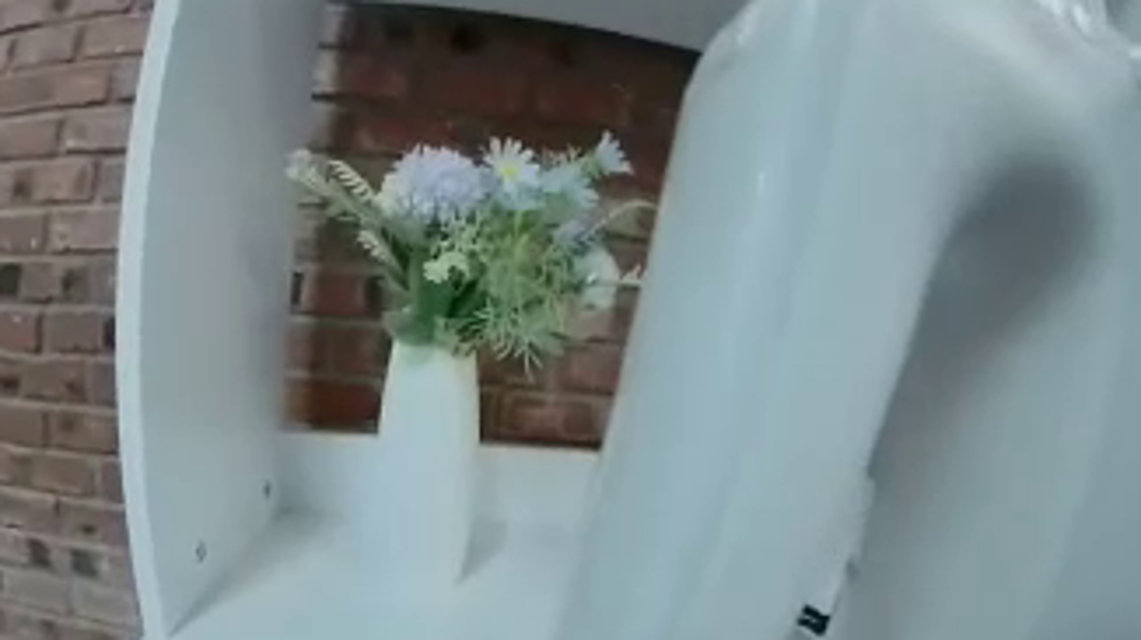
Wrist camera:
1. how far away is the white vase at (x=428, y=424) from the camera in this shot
35.9 centimeters from the camera.
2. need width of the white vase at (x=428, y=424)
I'd put it at 6.5 centimeters.
